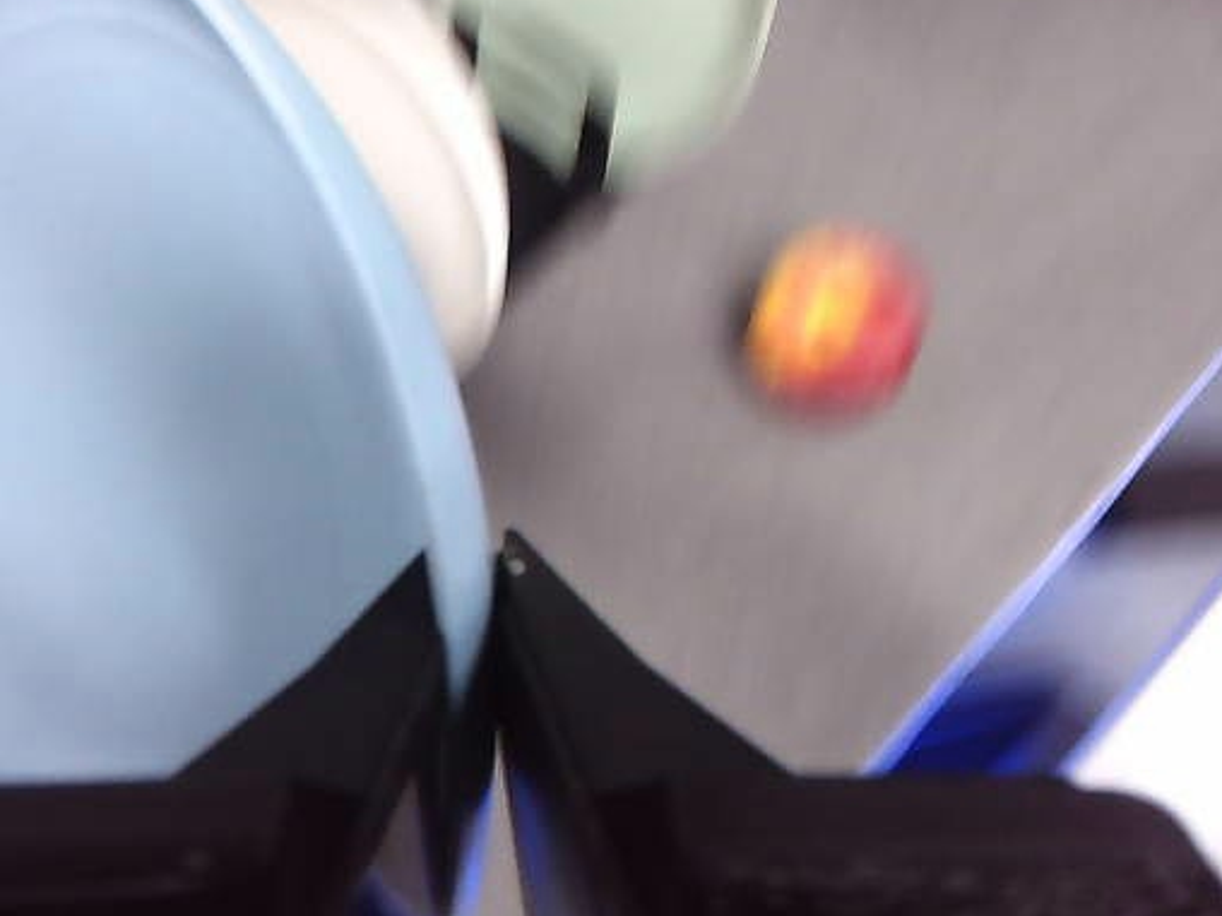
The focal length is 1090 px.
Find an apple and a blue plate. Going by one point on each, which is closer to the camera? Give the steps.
Apple: at (840, 316), depth ≈ 45.9 cm
Blue plate: at (51, 371), depth ≈ 18.9 cm
Compare the depths: 18.9 < 45.9
Closer: blue plate
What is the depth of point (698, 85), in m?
0.50
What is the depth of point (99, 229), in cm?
17.3
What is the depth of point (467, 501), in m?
0.11
